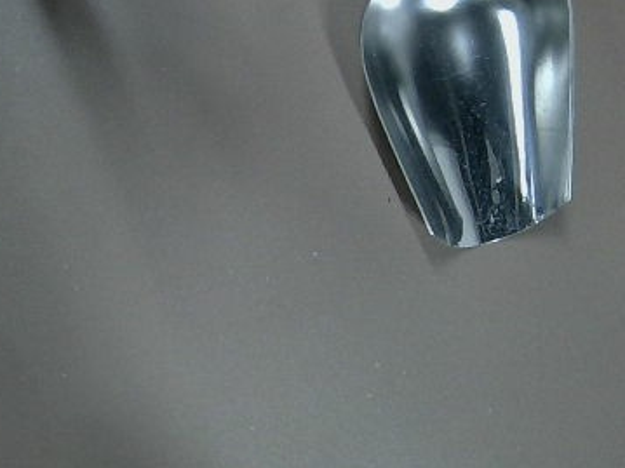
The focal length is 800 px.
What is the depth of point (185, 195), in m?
0.40
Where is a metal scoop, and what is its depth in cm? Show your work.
Position in the image: (476, 77)
Endpoints: (361, 53), (573, 53)
Size in the image = 573 − 361 = 212 px
True size ≈ 9.6 cm
Depth = focal length × true size ÷ size in the image = 800 × 9.6 ÷ 212 = 36.2 cm
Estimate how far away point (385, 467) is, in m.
0.41
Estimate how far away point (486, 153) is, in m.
0.38
